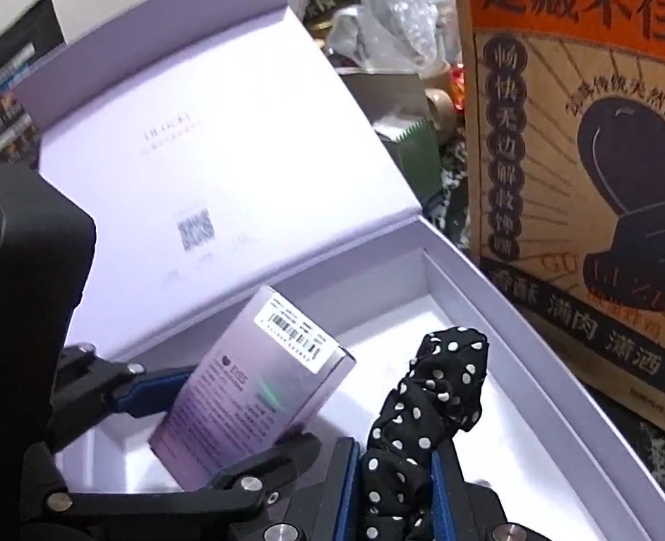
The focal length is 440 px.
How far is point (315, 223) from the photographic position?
0.220 m

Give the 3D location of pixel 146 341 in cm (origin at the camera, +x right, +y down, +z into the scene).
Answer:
(-9.8, 3.3, 21.0)

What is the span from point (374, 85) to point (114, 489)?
291 mm

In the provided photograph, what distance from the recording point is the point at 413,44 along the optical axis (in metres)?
0.321

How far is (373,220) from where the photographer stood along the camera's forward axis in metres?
0.218

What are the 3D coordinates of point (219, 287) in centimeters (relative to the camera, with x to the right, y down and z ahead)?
(-5.7, 0.7, 21.5)

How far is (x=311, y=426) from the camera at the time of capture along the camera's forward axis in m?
0.207

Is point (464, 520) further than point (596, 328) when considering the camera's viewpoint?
No

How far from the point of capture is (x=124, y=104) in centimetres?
28.1

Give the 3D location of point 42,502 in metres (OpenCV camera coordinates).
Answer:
(-0.082, 0.057, 0.086)

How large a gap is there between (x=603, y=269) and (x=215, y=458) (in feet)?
0.546

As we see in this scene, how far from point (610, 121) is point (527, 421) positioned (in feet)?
0.429

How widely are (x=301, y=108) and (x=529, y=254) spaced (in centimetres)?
15.9

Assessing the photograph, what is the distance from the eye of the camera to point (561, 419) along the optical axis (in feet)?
0.452

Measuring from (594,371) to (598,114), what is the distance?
4.57 inches

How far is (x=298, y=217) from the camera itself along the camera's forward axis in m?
0.223

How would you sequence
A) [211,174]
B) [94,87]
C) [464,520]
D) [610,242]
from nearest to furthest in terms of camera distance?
[464,520] < [610,242] < [211,174] < [94,87]

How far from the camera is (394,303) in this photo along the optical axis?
0.244m

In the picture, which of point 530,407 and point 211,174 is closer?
point 530,407

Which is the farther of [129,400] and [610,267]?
[129,400]

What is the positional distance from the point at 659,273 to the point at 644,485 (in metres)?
0.072

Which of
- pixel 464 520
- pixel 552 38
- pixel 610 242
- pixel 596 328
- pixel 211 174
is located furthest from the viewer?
pixel 211 174

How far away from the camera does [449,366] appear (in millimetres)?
119
